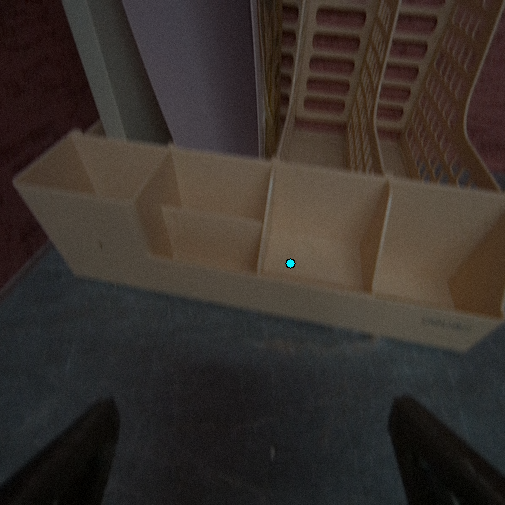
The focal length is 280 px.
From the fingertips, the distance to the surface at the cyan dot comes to 6 inches.
